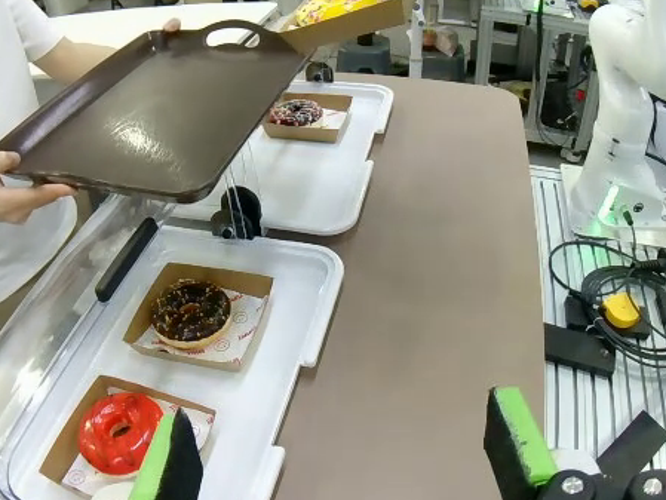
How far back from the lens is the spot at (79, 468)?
Close to 44.8 centimetres.

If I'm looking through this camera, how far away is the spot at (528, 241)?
About 78.0 centimetres from the camera.

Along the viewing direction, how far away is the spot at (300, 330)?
The spot at (300, 330) sits about 60.5 centimetres away.

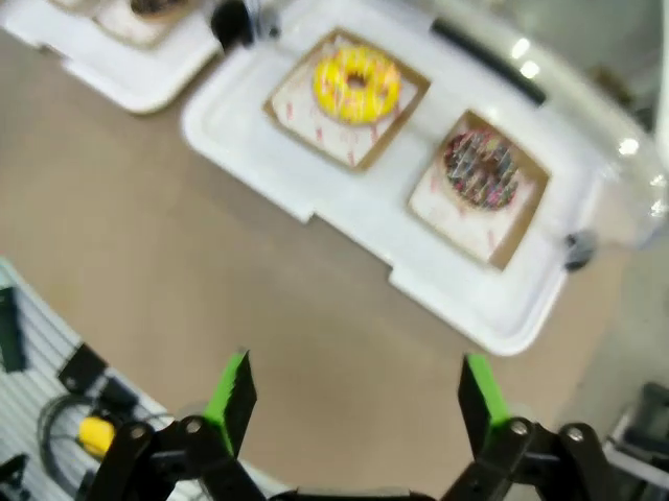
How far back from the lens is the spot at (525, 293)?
Close to 40.9 centimetres.

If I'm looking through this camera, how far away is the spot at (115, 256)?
About 36.9 centimetres from the camera.

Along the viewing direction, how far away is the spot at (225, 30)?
The spot at (225, 30) sits about 35.9 centimetres away.

